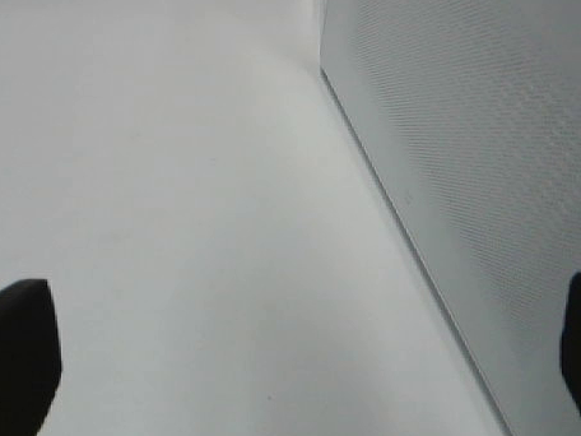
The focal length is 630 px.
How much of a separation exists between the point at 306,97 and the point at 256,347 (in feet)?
0.73

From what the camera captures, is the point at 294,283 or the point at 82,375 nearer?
the point at 82,375

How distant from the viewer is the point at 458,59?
32.3cm

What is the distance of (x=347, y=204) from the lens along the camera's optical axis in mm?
453

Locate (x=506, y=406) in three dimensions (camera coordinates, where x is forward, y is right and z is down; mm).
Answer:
(365, 122, 106)

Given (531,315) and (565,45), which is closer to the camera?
(565,45)

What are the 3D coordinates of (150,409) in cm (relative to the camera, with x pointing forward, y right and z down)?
(36.1, -7.6, 10.4)

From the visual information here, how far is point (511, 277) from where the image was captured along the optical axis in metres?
0.32

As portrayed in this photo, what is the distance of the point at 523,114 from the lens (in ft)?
0.92

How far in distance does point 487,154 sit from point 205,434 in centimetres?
21.1

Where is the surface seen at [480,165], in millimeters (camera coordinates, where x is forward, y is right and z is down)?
(326, 100, -28)

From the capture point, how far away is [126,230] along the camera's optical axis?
43.1cm

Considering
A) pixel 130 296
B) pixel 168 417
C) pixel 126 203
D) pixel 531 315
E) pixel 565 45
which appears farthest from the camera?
pixel 126 203

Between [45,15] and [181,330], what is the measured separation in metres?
0.34

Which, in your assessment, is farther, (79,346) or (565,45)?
(79,346)

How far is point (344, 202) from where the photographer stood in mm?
454

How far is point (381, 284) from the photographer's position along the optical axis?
415mm

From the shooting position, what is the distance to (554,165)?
0.880ft

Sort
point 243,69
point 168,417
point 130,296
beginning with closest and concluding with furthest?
point 168,417 → point 130,296 → point 243,69

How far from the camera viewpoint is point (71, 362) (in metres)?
0.38

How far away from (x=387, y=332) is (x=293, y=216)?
4.10 inches

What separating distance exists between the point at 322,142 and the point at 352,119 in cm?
3.1

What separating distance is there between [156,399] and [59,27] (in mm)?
352
